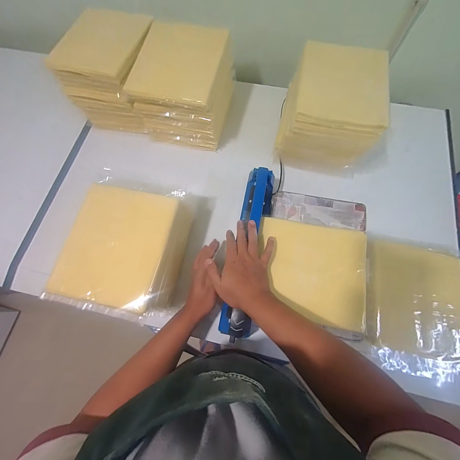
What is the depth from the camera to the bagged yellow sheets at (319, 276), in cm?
46.9
